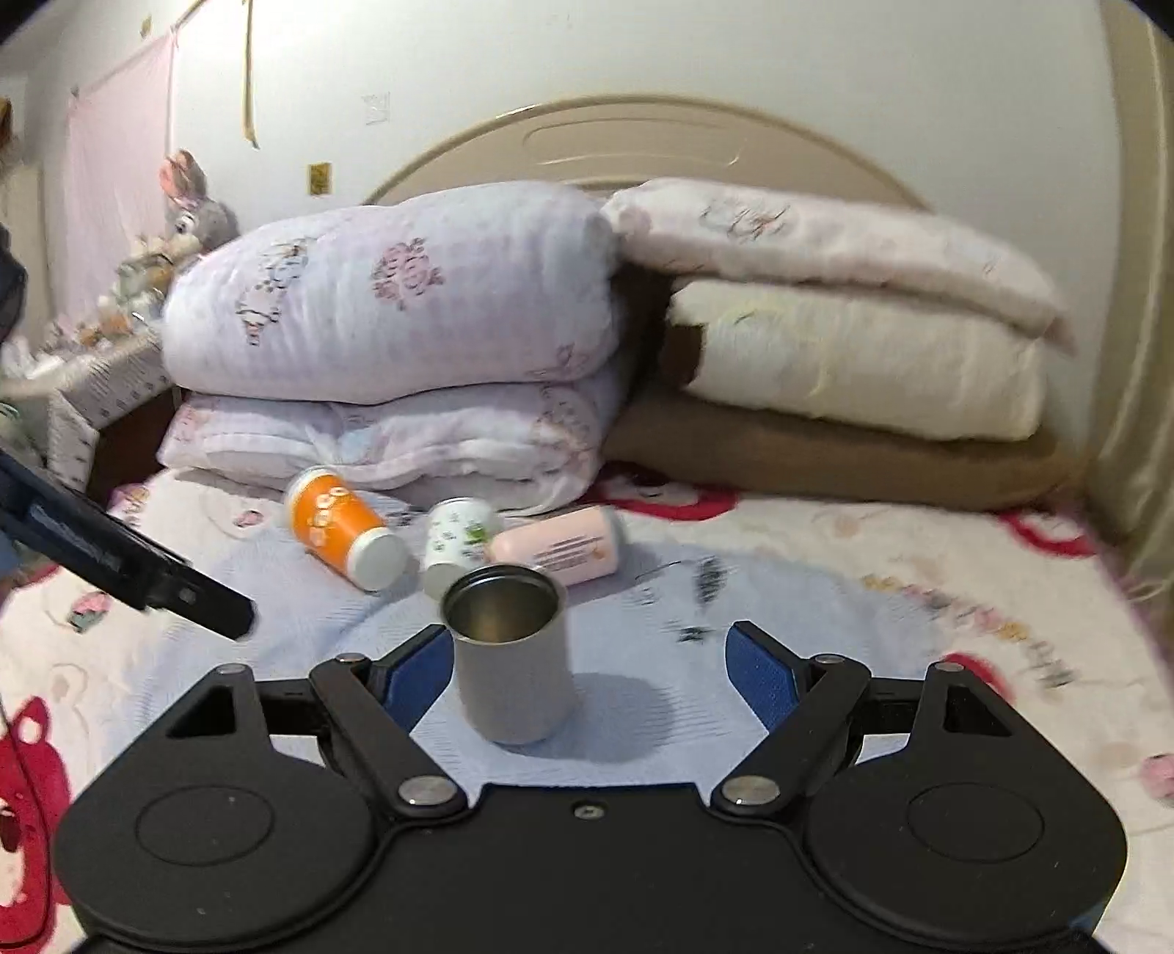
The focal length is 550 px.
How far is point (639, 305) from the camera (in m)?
0.672
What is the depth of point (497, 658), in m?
0.291
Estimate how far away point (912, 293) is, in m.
0.529
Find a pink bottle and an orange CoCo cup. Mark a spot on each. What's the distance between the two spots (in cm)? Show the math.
Pink bottle: at (577, 548), depth ≈ 45.8 cm
Orange CoCo cup: at (332, 521), depth ≈ 47.2 cm
Difference across the image ≈ 23.2 cm
Depth difference = 47.2 − 45.8 = 1.4 cm
Total distance = √(difference across the image² + depth difference²) = √(23.2² + 1.4²) = 23.2 cm
